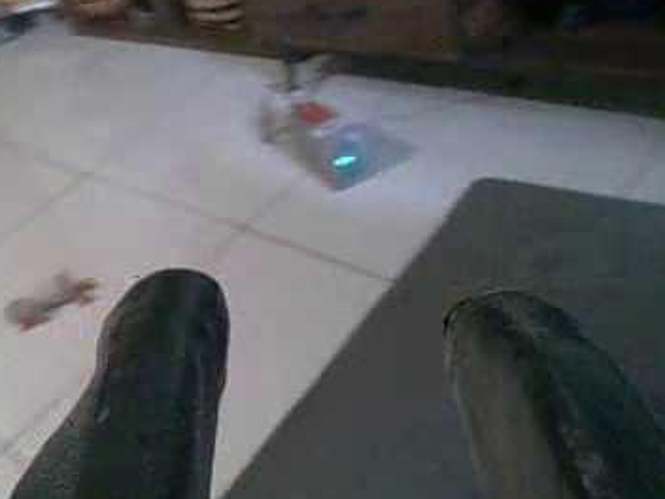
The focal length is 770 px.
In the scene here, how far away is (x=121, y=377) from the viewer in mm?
72

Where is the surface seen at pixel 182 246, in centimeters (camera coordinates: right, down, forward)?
(-27.6, -0.5, 137.5)

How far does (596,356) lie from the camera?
0.278 ft

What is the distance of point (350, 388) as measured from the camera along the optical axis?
1.906 ft

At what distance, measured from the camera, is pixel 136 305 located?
0.303 ft

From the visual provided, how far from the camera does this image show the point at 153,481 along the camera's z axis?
6.1 centimetres

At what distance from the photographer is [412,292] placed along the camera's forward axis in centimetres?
63.9

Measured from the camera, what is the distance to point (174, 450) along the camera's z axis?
6.4cm

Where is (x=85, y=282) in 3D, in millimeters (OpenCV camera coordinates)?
(-455, 61, 1369)

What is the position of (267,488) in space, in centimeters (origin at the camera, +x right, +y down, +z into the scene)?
(-4.7, 16.9, 53.8)

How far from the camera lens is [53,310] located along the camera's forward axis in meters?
1.331

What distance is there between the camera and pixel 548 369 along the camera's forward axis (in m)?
0.079
